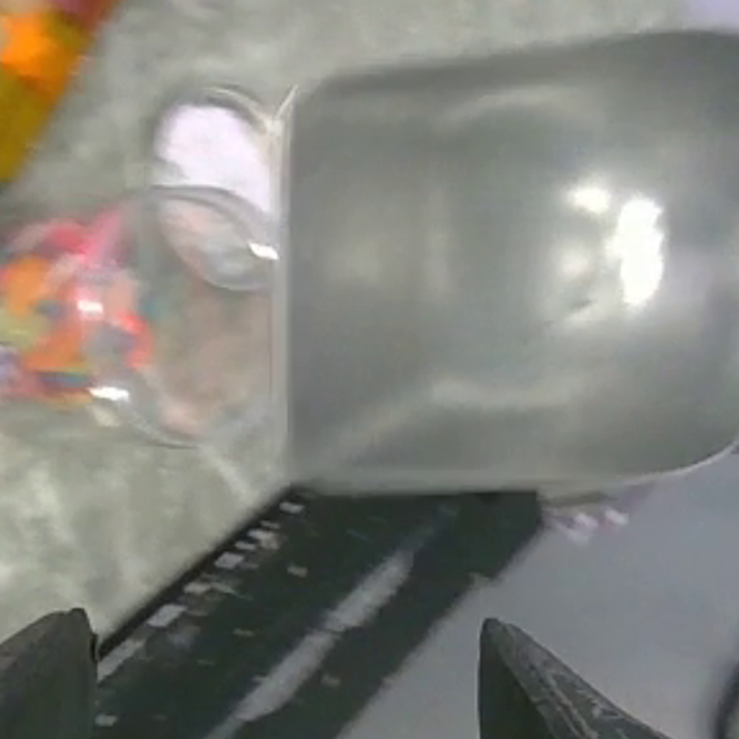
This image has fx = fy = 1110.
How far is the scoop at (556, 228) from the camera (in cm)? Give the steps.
Physical span ≈ 7.7 cm
Opposite edges: (556, 44), (556, 491)
Span in the image = 491 − 44 = 447 px
Depth = focal length × physical span / span in the image = 1110 × 7.7 / 447 = 19.1 cm
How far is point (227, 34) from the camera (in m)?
0.479
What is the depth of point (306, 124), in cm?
18.1
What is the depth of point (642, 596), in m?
0.744
